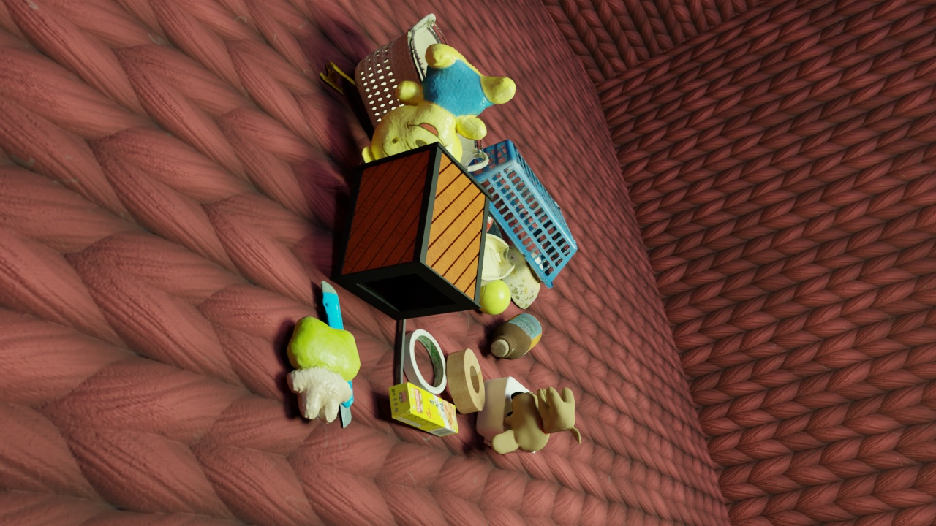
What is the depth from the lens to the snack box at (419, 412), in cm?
87.5
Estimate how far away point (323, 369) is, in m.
0.71
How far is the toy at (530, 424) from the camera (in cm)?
99.0
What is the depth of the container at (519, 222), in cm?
133.3
